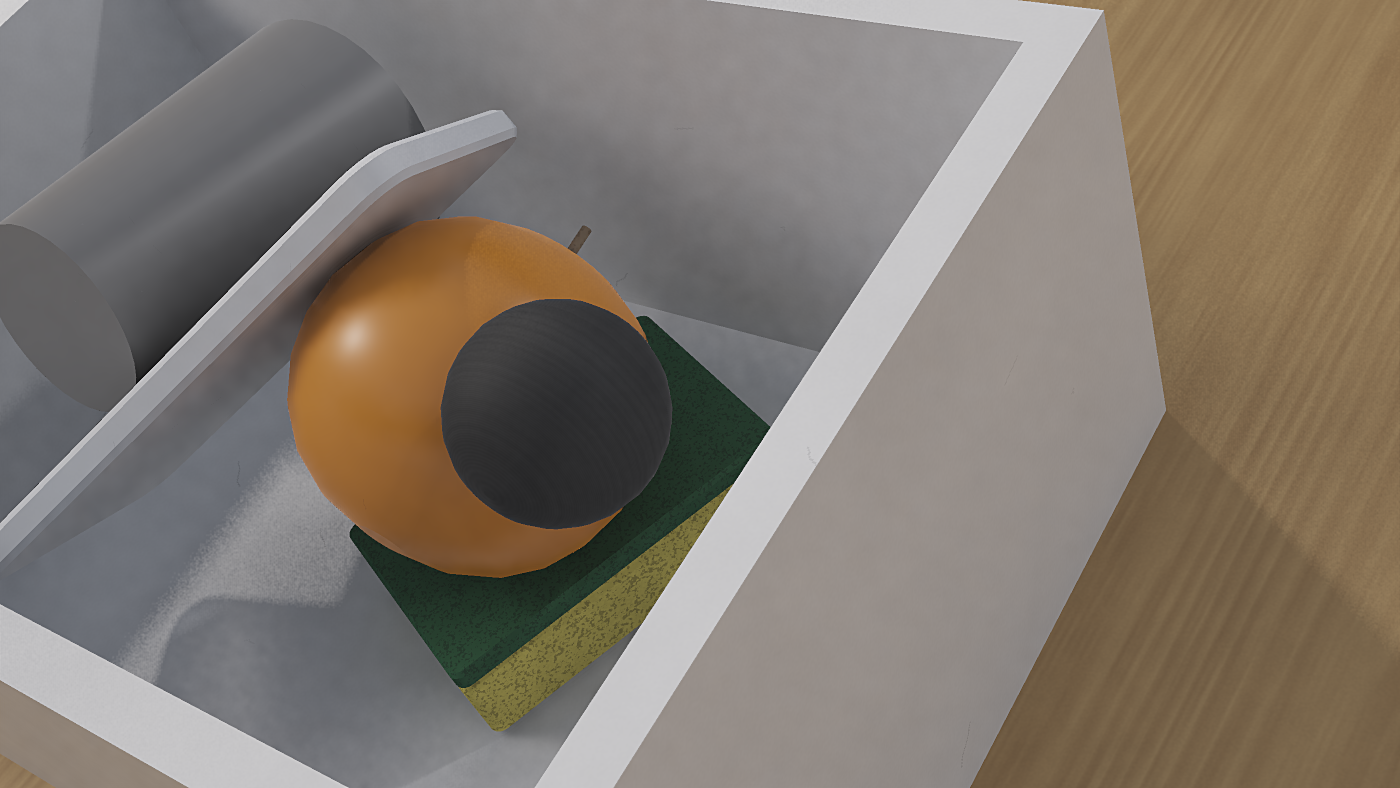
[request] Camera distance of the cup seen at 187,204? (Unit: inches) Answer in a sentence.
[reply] Looking through the camera, the cup seen at 187,204 is about 14.3 inches away.
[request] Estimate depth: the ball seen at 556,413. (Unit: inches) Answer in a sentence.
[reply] In this image, the depth of the ball seen at 556,413 is roughly 11.3 inches.
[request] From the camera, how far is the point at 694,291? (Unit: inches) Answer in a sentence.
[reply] The distance between the camera and the point at 694,291 comes out to 17.6 inches.
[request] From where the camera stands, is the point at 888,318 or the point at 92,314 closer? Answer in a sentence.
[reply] Of the point at 888,318 and the point at 92,314, the lower depth value goes to the point at 888,318.
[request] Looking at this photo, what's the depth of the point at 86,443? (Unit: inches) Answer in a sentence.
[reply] In camera coordinates, the point at 86,443 has a depth of 14.2 inches.
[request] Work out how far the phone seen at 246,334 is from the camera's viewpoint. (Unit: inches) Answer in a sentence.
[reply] The phone seen at 246,334 has a depth from the camera of 13.7 inches.
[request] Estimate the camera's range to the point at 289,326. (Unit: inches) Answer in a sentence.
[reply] By my estimate, the point at 289,326 is 14.9 inches from the camera.
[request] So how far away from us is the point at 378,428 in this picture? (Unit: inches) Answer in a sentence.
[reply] Looking through the camera, the point at 378,428 is about 12.9 inches away.
